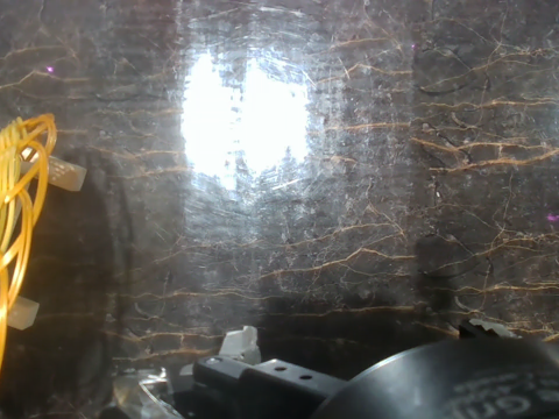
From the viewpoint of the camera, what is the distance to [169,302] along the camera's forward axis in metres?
0.422

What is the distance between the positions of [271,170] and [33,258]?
0.672 ft

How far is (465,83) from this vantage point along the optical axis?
1.392ft

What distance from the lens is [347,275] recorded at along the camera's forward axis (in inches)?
16.72

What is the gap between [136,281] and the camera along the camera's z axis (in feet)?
1.384

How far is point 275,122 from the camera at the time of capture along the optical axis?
422 mm

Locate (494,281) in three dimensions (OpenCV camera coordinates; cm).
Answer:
(17.1, 5.7, 42.7)

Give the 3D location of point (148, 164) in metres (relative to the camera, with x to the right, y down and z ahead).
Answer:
(-0.105, -0.036, 0.420)

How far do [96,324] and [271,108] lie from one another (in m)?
0.224

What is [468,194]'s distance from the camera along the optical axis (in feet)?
1.397

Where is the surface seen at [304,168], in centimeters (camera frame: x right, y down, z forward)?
(2.0, -3.3, 42.3)

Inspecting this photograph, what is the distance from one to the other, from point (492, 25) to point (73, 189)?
35.3 centimetres

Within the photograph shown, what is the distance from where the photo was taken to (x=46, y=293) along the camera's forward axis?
1.380ft

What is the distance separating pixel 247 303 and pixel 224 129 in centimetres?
14.1

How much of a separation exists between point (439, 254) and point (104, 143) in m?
0.282

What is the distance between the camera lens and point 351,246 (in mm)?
425

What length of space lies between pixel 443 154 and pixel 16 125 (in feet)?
1.007

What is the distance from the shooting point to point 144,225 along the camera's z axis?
16.58 inches
